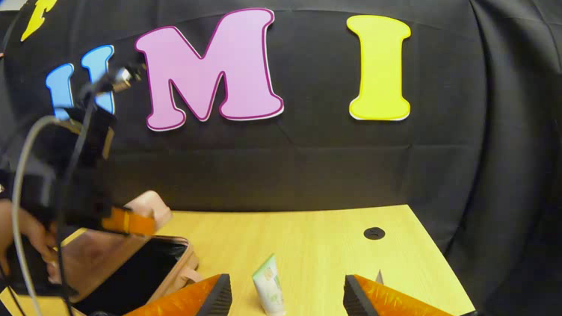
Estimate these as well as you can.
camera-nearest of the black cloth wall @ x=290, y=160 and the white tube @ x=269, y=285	The white tube.
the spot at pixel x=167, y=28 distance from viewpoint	47.8 centimetres.
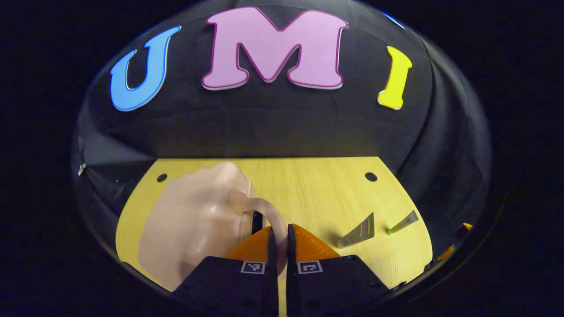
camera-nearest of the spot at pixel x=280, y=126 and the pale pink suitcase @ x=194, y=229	The pale pink suitcase @ x=194, y=229.
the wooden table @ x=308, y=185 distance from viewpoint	46.6 centimetres.
